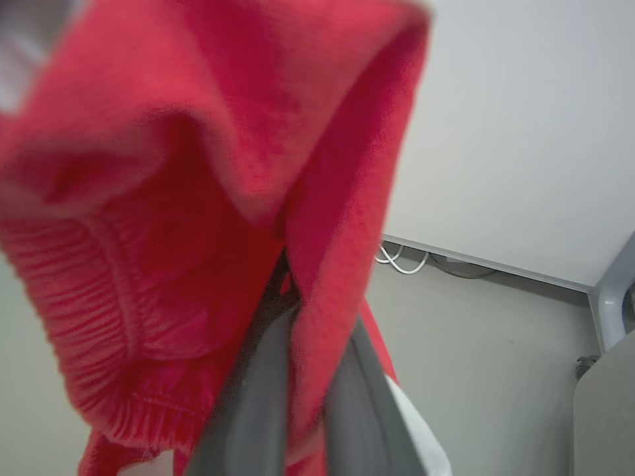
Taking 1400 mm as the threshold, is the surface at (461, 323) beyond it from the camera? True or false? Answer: False.
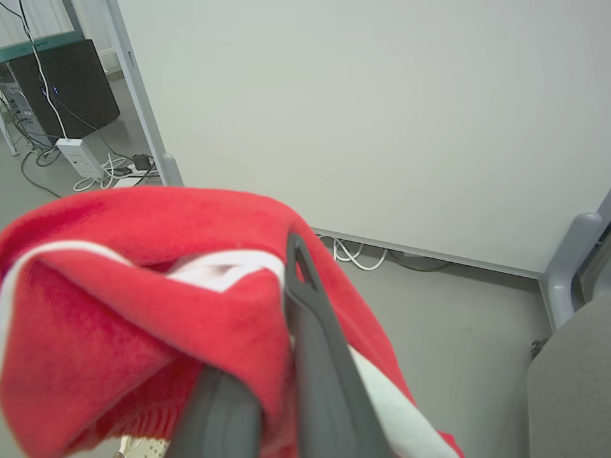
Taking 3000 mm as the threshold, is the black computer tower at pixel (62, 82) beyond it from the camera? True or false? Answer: False.
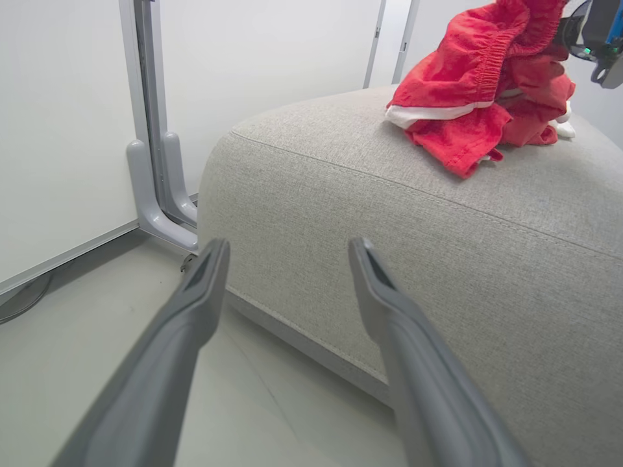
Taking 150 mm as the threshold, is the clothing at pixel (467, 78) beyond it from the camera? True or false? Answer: True.
